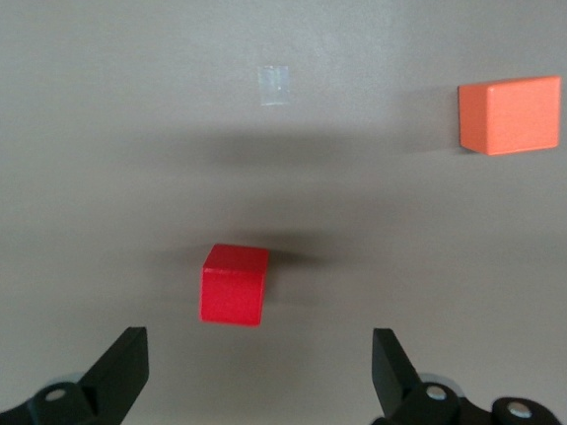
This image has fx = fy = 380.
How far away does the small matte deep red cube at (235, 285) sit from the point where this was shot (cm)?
29.7 cm.
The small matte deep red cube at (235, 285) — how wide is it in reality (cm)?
5.0 cm.
